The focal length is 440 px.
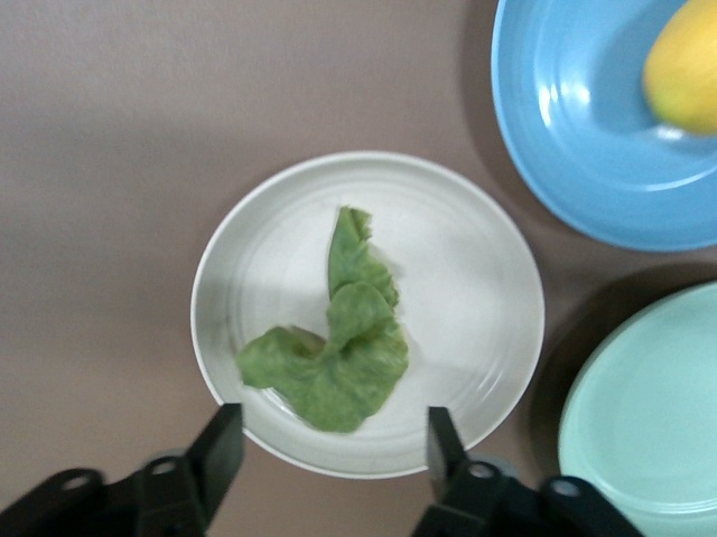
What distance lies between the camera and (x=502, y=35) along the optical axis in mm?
202

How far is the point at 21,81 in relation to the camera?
0.23 m

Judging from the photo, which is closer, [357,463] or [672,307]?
[672,307]

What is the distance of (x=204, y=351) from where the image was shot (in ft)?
0.81

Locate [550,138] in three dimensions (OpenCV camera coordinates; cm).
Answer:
(9.7, -7.0, 22.3)

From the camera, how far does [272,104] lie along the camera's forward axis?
0.23 m

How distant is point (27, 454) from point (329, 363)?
23.2cm

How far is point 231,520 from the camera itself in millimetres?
315

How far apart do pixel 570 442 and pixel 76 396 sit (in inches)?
12.61

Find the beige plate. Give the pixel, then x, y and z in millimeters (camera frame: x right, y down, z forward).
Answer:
[482,280], at (69, 4, 250)

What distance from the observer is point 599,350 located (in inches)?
9.85

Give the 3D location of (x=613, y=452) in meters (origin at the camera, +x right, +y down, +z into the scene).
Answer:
(0.162, 0.116, 0.278)

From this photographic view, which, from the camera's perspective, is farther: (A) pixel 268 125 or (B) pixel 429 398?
(B) pixel 429 398

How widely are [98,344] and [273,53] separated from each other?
0.21 metres

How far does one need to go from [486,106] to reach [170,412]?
274 millimetres

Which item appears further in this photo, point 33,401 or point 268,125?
point 33,401

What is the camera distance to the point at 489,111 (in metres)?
0.23

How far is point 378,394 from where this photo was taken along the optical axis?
0.874ft

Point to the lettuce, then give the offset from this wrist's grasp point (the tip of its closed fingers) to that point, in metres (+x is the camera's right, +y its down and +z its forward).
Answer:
[334, 342], offset (-0.005, -0.023, 0.083)
